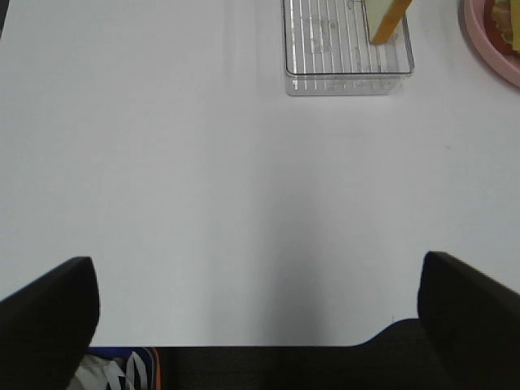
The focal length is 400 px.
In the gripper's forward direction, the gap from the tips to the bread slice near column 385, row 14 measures 14.0 in.
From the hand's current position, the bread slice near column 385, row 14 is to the right.
